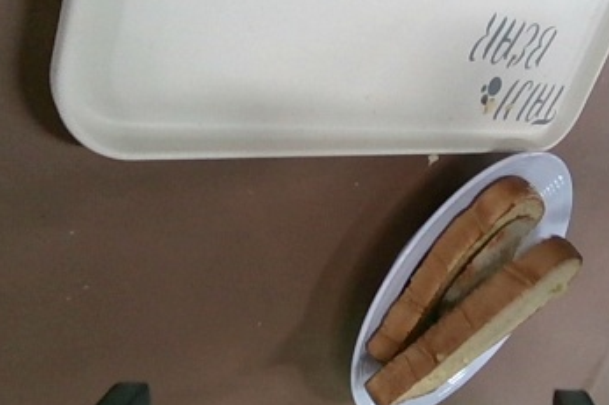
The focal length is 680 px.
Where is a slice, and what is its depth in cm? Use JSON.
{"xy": [539, 276], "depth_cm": 37.6}
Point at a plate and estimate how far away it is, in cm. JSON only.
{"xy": [539, 169], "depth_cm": 45.4}
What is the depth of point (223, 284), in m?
0.340
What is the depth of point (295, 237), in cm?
36.3
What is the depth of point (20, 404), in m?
0.287
